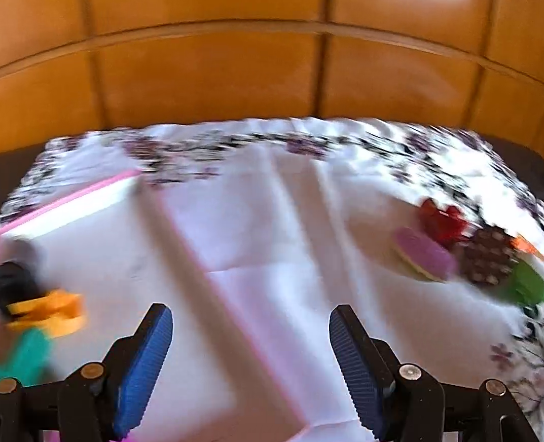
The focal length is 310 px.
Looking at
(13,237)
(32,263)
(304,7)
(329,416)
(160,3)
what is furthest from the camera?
(304,7)

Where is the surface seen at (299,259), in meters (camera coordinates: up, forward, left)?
(-0.035, 0.283, -0.026)

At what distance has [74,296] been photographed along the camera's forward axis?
0.207m

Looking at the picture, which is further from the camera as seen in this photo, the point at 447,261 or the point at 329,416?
the point at 447,261

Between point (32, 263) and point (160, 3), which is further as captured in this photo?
point (160, 3)

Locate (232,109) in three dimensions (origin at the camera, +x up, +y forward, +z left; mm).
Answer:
(198, 524, 68)

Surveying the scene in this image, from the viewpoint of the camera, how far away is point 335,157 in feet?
1.381

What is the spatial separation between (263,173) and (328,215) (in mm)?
99

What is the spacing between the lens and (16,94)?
0.388 metres

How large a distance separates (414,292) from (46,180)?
471 mm

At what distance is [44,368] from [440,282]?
1.177ft

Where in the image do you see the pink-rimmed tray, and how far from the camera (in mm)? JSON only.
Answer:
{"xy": [138, 270], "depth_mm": 255}

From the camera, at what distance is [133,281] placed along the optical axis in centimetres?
24.6

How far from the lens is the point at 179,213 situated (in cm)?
31.7

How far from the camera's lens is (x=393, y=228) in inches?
13.01

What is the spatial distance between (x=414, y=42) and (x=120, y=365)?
25.31 inches

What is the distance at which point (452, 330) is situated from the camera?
23.6 cm

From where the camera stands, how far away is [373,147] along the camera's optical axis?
1.484 feet
